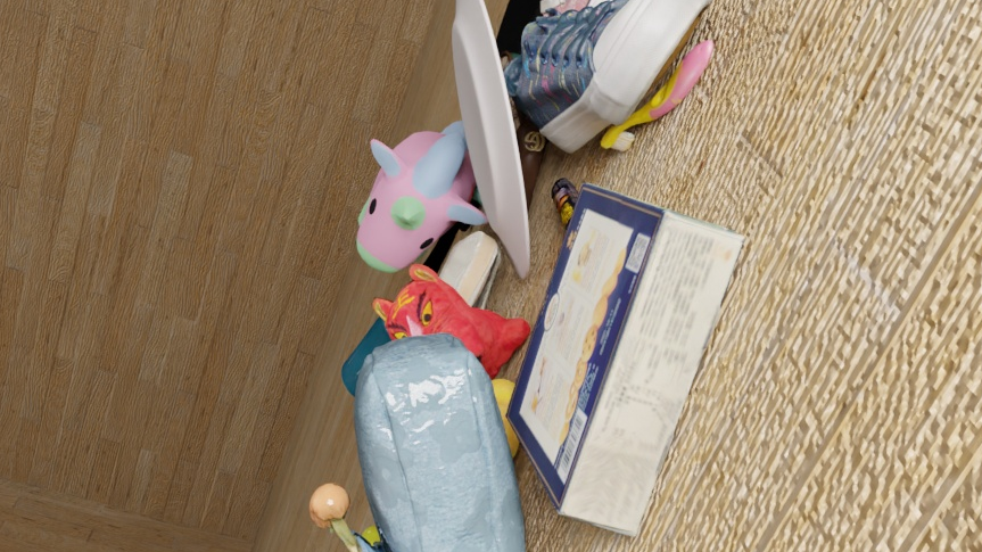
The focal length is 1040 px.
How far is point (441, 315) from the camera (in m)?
0.737
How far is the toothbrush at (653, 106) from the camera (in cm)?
61.1
